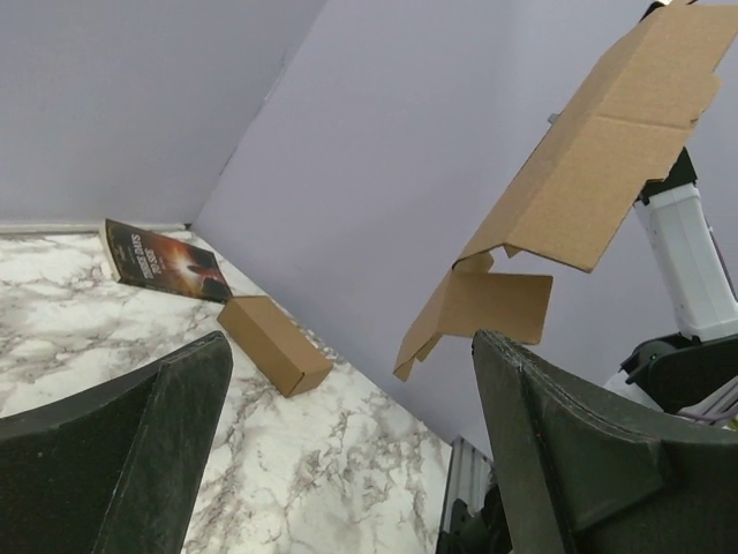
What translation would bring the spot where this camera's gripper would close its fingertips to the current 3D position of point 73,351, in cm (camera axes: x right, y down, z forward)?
(-32.9, 5.8, 35.3)

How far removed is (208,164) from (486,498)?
79.2 centimetres

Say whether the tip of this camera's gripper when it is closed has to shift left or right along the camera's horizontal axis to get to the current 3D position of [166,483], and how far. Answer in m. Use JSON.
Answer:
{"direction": "left", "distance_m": 0.040}

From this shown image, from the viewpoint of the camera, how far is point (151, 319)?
63.9cm

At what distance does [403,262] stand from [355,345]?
20.6 cm

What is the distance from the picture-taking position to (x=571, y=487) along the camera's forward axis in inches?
3.09

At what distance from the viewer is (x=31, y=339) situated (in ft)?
1.577

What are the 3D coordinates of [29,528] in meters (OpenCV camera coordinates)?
(-0.049, 0.035, 0.063)

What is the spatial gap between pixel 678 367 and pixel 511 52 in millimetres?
613

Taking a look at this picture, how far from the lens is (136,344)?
0.578 m

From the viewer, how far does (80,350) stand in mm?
511

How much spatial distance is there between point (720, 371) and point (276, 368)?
1.865ft

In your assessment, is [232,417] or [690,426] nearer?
[690,426]

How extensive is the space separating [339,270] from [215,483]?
0.541 m

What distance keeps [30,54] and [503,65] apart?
0.720 m

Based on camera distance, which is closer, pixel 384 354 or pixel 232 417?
pixel 232 417

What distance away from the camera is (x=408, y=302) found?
92.8cm

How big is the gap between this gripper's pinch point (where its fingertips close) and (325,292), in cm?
82.3

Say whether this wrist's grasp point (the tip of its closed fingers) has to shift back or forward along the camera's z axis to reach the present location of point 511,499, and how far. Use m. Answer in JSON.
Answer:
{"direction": "back", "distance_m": 0.038}

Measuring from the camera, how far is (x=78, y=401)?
3.41 inches

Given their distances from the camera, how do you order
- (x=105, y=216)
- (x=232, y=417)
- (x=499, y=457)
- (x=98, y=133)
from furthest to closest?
(x=105, y=216), (x=98, y=133), (x=232, y=417), (x=499, y=457)

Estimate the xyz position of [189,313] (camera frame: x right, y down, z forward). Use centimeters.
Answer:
(-28.9, 4.7, 71.0)

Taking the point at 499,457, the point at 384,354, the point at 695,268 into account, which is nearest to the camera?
the point at 499,457

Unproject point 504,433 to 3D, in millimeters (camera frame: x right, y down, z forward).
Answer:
(34, 39, 117)

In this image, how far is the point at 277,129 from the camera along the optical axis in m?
0.946

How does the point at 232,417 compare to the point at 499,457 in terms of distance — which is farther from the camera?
the point at 232,417

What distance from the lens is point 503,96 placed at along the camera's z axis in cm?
83.4
